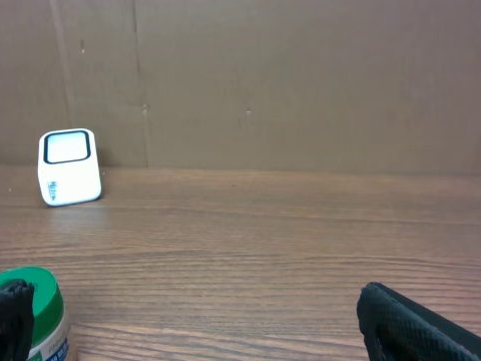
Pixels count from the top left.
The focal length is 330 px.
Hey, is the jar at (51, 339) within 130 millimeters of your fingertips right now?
Nope
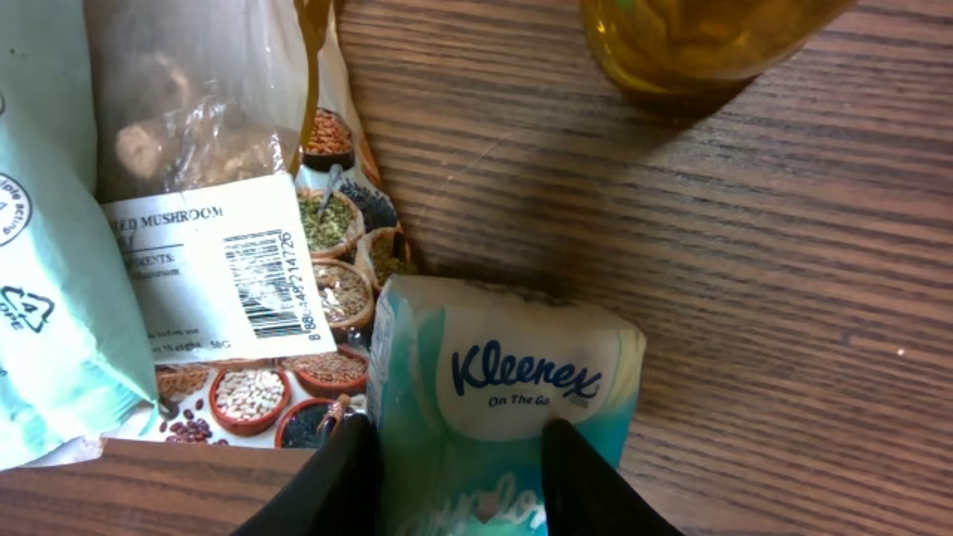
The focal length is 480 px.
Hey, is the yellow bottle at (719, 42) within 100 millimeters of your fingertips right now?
Yep
